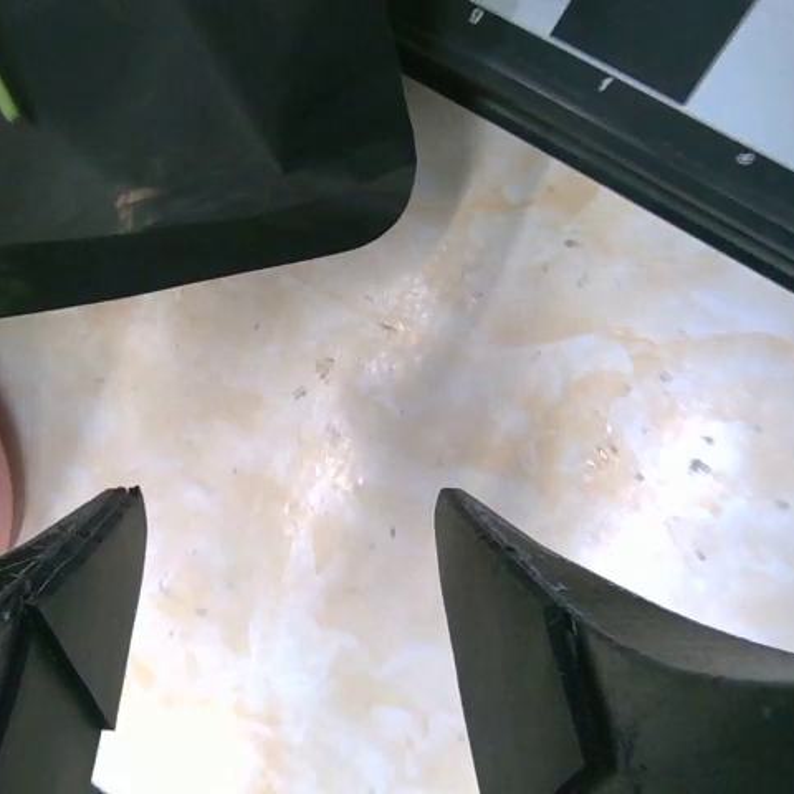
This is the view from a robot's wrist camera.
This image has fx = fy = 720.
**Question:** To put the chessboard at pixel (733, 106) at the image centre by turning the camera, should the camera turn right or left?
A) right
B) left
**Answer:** A) right

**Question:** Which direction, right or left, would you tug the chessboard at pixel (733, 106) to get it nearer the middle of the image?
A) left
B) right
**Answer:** A) left

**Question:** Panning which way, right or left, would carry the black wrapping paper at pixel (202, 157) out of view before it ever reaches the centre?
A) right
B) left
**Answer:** A) right

